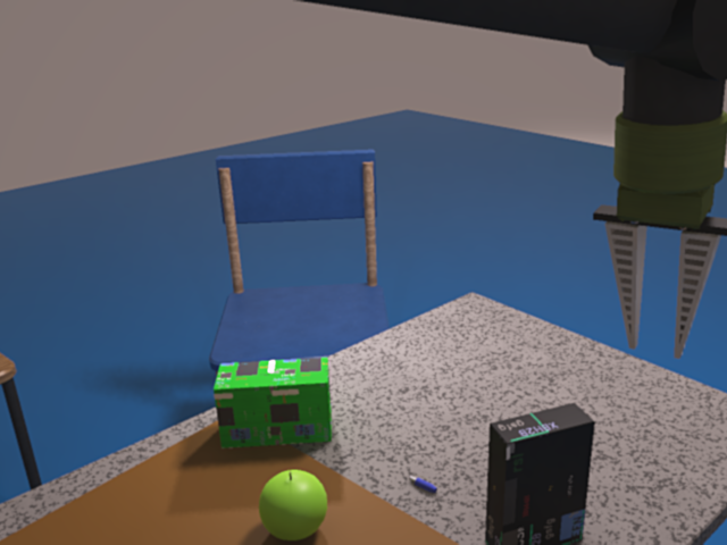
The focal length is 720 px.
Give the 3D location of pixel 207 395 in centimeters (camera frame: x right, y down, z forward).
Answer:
(-51.9, 41.0, 241.9)

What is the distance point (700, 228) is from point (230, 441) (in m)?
0.668

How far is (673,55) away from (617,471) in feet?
1.987

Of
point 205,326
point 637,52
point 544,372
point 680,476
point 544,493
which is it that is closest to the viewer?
point 637,52

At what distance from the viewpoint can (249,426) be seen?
37.54 inches

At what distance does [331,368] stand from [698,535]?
571 millimetres

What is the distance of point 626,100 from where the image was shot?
487 mm

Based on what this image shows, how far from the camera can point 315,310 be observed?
1935 mm

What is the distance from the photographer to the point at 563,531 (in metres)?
0.772

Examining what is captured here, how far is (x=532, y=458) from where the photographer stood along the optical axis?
0.716 m

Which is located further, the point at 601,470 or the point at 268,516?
the point at 601,470

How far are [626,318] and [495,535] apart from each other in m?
0.316

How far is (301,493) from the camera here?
781 millimetres

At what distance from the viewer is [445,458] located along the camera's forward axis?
92.9 centimetres

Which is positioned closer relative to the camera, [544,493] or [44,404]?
[544,493]

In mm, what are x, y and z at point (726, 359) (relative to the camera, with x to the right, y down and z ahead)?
(1272, 305, 2492)

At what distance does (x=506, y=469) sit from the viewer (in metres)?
0.710
